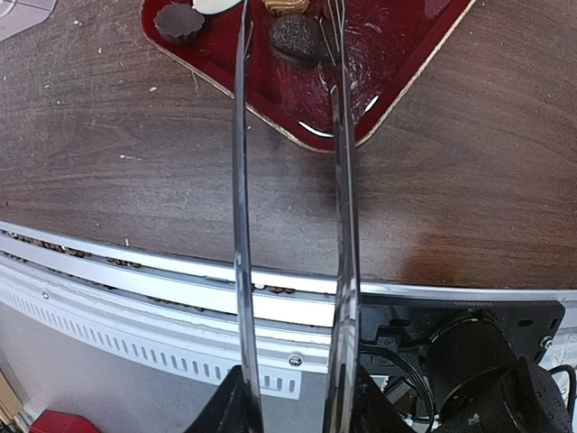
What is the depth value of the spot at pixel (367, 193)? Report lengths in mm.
Roughly 184 mm.

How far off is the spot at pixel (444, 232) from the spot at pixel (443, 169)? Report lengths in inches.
1.6 in or so.

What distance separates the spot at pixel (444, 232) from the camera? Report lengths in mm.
185 mm from the camera.

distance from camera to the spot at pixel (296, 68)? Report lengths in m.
The spot at pixel (296, 68) sits about 0.165 m away.

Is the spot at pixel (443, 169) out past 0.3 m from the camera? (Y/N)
N.

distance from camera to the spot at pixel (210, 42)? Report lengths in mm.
Roughly 165 mm from the viewpoint.

